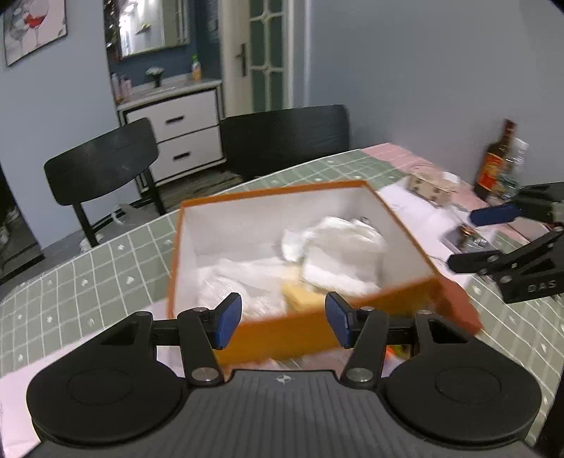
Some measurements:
1. Does the spot at (82, 289) or the spot at (376, 147) sit farther from the camera? Use a full sentence.
Of the two, the spot at (82, 289) and the spot at (376, 147), the farther is the spot at (376, 147).
2. Depth-wise, the spot at (357, 399) or the spot at (242, 197): which comes first? Use a full sentence.
Of the two, the spot at (357, 399) and the spot at (242, 197), the one nearest the camera is the spot at (357, 399).
3. The spot at (357, 399) from the spot at (82, 289), distance? Round it. Use a full sentence.
Measured point to point, the spot at (357, 399) and the spot at (82, 289) are 20 inches apart.
4. Please compute the straight-line distance between the spot at (193, 416) and the spot at (362, 360). Round it. Use a full sentence.
Going straight from the spot at (193, 416) to the spot at (362, 360) covers 2 inches.
